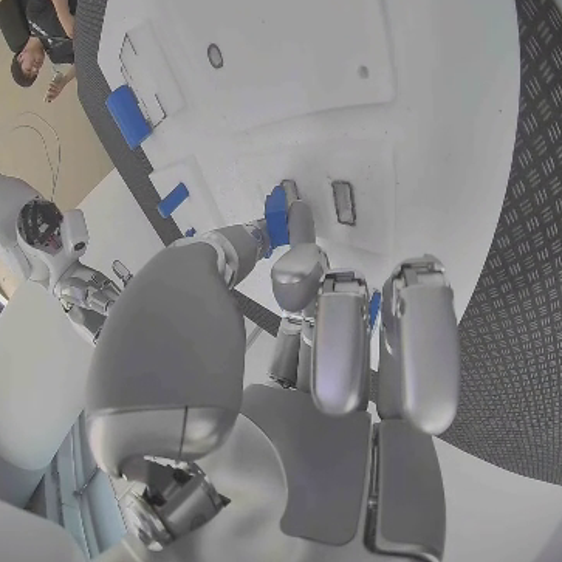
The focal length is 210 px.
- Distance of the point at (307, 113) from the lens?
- ~3.6 inches
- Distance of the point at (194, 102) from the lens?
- ~5.1 inches
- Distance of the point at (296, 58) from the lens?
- ~2.7 inches
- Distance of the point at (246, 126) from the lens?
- ~4.3 inches
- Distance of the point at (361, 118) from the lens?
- ~3.1 inches
